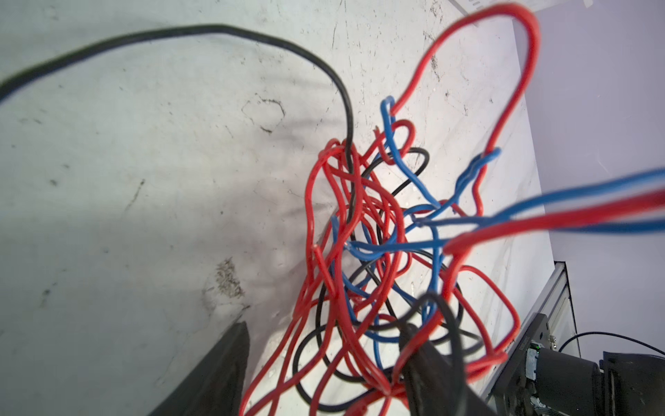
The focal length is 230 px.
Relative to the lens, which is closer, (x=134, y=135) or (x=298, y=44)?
(x=134, y=135)

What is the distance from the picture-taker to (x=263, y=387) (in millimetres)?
116

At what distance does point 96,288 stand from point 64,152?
4.7 cm

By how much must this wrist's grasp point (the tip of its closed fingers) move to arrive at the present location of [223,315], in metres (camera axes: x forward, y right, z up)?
(0.015, -0.047, 0.003)

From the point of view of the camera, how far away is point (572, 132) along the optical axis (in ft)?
1.498

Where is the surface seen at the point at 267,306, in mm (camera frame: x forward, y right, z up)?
(121, -31, -49)

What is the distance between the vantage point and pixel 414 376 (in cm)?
7.9

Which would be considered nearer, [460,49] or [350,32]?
[350,32]

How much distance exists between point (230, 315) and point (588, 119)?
662mm

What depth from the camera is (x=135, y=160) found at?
0.095 m

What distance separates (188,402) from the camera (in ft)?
0.197

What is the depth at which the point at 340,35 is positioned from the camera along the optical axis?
17.2cm

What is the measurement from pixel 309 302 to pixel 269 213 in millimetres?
50

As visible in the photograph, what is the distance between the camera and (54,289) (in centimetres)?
7.9

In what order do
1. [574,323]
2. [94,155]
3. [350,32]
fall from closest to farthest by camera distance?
[94,155] < [350,32] < [574,323]

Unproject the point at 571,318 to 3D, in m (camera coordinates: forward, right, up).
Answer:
(0.496, 0.521, -0.225)

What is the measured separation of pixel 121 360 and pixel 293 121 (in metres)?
0.128

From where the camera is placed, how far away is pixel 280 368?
0.122 m

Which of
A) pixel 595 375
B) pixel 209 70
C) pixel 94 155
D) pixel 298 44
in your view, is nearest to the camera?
pixel 94 155

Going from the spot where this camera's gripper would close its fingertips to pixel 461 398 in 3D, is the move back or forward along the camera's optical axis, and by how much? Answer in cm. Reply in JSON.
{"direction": "back", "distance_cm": 3.5}

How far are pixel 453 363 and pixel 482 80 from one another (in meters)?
0.389

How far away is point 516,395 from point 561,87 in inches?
20.33

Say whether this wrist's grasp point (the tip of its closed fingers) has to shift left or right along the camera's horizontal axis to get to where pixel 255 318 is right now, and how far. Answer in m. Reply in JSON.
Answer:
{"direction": "left", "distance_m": 0.035}

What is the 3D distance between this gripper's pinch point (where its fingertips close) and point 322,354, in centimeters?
1.4

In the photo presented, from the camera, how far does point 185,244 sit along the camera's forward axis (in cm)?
10.3

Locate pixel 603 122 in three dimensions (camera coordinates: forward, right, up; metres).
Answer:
(0.428, 0.507, 0.141)

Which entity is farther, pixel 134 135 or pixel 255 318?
pixel 255 318
